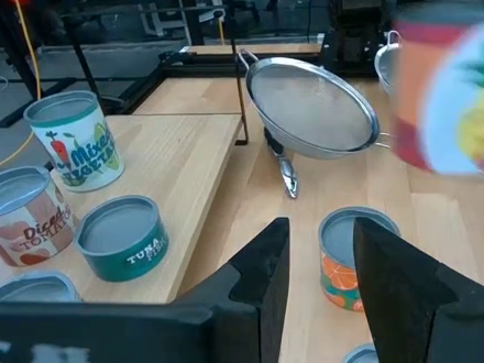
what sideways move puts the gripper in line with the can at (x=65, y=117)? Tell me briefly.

Should be 8.6 inches to the left.

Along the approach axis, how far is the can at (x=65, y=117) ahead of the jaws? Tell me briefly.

The can at (x=65, y=117) is 9.0 inches ahead.

